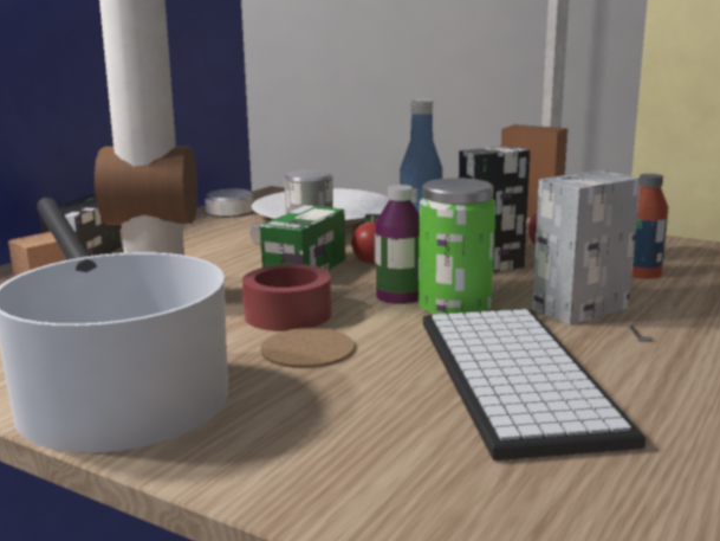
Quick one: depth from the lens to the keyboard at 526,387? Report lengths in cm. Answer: 75.2 cm
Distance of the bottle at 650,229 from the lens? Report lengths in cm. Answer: 107.6 cm
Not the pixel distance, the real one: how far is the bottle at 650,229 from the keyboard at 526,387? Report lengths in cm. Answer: 43.0 cm
